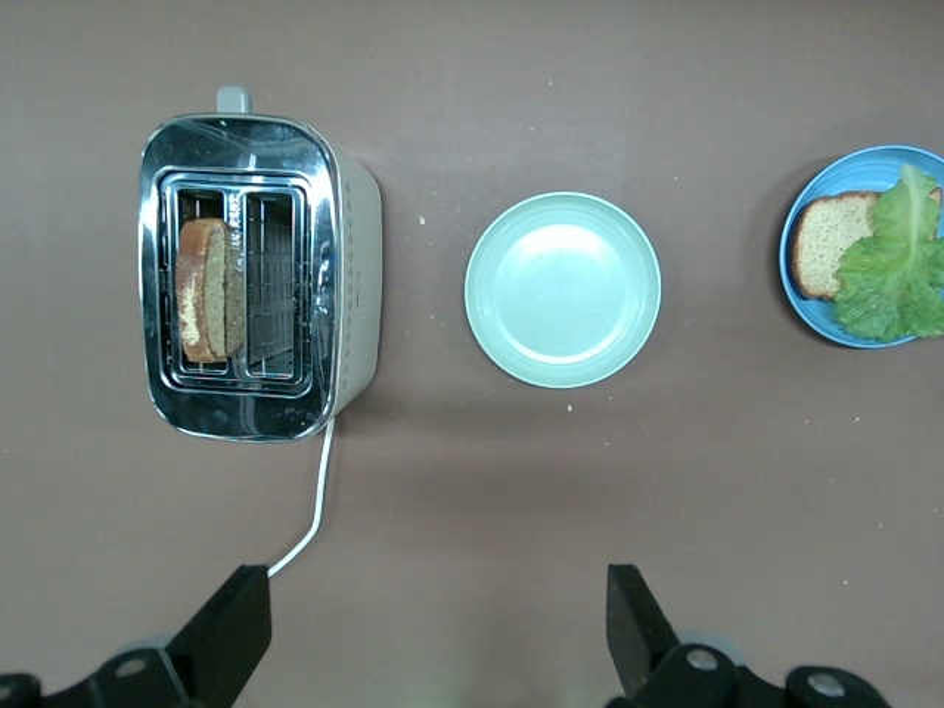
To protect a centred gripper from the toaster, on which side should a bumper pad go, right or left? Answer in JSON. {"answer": "left"}
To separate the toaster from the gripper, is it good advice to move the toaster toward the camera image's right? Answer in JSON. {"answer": "no"}
